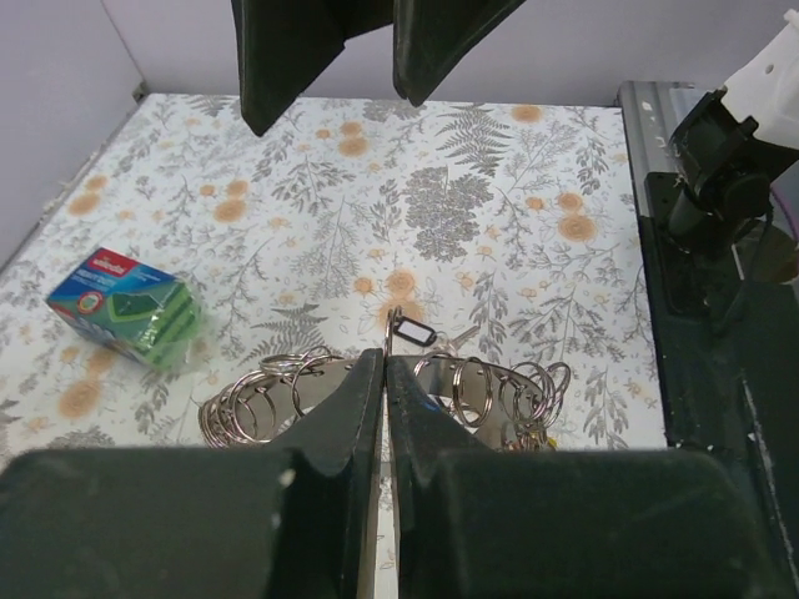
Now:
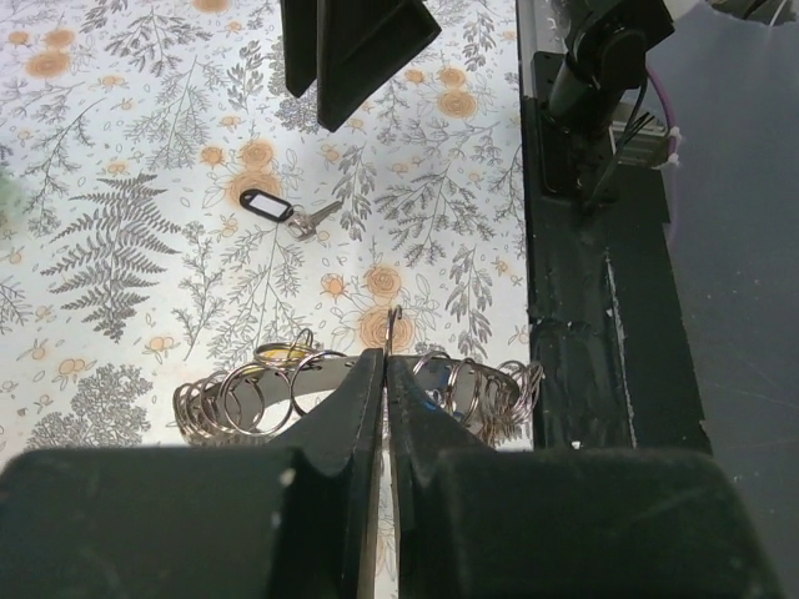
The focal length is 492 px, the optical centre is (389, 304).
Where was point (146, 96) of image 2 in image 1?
[306, 234]
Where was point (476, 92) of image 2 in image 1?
[594, 215]
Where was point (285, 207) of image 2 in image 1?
[429, 333]
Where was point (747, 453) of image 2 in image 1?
out of view
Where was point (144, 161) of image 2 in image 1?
[307, 292]
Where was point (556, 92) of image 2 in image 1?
[675, 216]
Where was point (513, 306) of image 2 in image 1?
[650, 429]
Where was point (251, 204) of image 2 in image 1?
[399, 330]
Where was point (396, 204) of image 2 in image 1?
[528, 327]
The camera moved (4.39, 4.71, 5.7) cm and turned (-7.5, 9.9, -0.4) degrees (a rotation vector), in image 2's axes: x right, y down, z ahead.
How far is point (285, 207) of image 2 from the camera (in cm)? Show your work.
Same point in image 1: (429, 333)
Lens distortion: small
With the camera's turn undone = (429, 333) rotated by (7.5, -9.9, 0.4) degrees = (344, 268)
Parallax in y = 268 − 207 = 61 px
Pixels from centre = 268 − 304 = -36 px
Depth = (focal length × move down − pixels from centre × move ahead) / parallax = (492 × 4.71 − (-36) × 5.7) / 61 = (2317.32 − (-205.2)) / 61 = 2522.52 / 61 = 41.4 cm
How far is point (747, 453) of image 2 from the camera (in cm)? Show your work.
Same point in image 1: out of view, so can't triangulate
Estimated depth ≈ 33.8 cm
